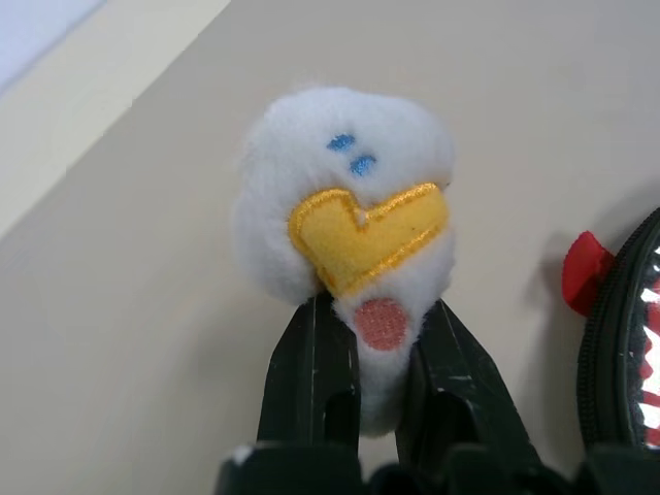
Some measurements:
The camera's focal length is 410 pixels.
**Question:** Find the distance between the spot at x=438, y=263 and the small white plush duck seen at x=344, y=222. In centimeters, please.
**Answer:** approximately 1.9 centimetres

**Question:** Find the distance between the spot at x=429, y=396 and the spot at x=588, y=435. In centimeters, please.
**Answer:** approximately 8.3 centimetres

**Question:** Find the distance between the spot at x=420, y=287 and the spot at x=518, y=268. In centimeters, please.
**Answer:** approximately 9.5 centimetres

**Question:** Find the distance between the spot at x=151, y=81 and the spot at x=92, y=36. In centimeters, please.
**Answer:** approximately 16.7 centimetres

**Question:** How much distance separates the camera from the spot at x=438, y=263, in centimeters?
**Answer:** approximately 7.5 centimetres

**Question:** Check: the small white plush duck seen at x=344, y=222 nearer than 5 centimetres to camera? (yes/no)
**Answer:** no

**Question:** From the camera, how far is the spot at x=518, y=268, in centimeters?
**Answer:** approximately 14.9 centimetres

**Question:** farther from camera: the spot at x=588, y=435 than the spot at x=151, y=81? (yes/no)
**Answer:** no

